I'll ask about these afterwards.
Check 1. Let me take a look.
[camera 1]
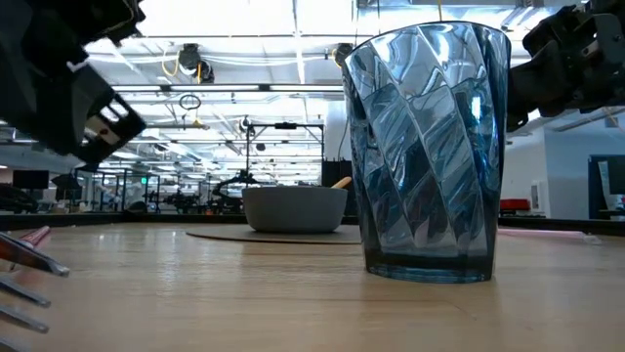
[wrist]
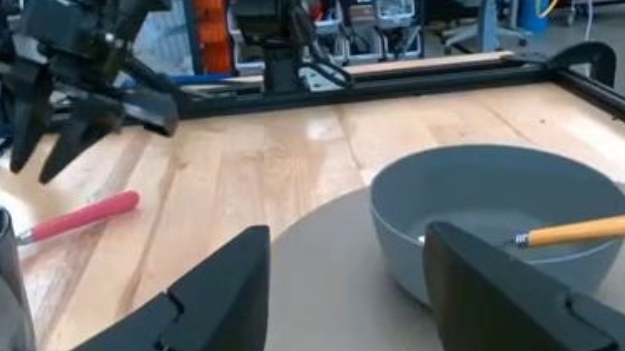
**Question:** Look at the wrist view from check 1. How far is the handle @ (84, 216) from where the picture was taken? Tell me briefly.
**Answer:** Approximately 472 mm.

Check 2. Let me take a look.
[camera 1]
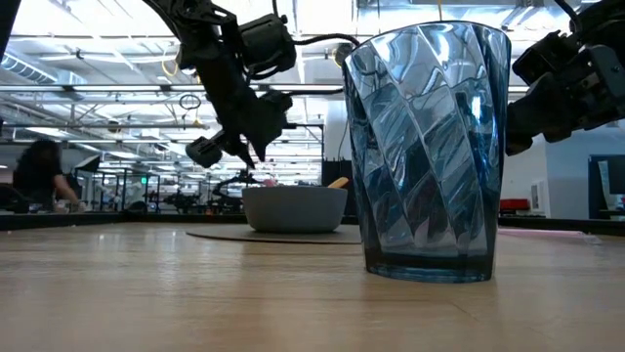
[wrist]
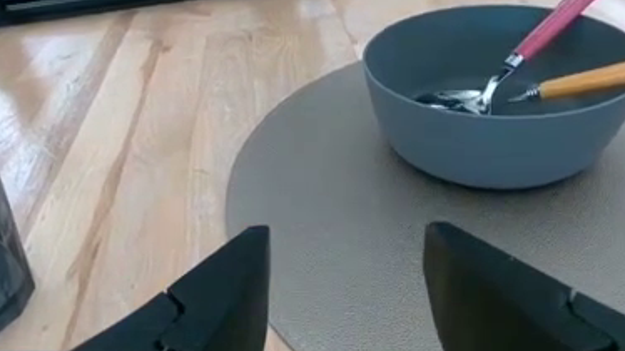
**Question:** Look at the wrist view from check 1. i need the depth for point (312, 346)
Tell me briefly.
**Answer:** 329 mm.

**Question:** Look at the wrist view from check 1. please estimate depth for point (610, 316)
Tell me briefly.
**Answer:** The depth is 69 mm.

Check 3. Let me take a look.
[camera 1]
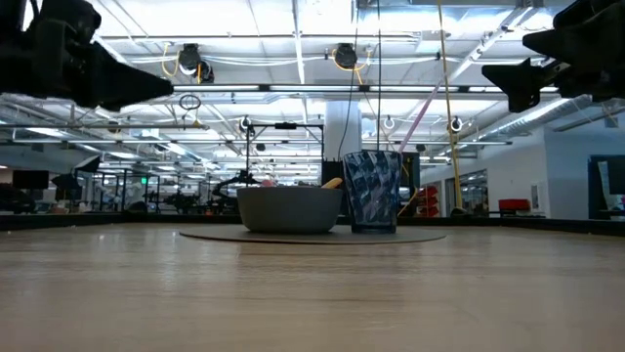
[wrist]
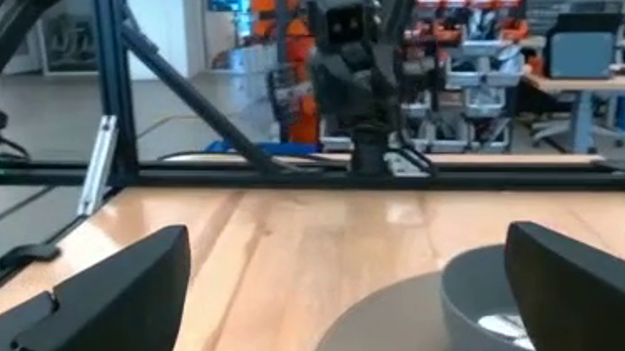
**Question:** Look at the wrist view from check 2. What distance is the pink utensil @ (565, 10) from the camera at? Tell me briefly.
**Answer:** The depth is 341 mm.

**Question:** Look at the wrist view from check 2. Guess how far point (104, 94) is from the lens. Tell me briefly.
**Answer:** Its depth is about 471 mm.

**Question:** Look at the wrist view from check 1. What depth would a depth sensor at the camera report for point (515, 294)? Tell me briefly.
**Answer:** About 75 mm.

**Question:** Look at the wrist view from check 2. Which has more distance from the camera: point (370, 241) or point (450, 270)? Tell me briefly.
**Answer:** The more distant is point (370, 241).

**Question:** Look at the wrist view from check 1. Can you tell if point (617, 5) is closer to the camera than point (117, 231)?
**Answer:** no

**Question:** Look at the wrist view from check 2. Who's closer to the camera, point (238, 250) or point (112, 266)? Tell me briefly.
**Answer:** Should be point (238, 250).

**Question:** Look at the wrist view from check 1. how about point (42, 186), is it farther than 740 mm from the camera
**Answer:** no

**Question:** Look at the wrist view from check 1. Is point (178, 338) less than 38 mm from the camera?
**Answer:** no

